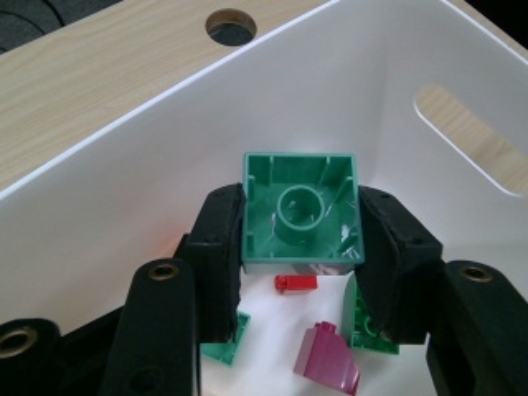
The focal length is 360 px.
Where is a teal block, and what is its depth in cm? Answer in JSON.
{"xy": [301, 220], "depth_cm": 9.7}
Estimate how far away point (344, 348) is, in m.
0.210
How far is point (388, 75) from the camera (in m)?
0.218
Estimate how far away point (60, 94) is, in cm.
29.2
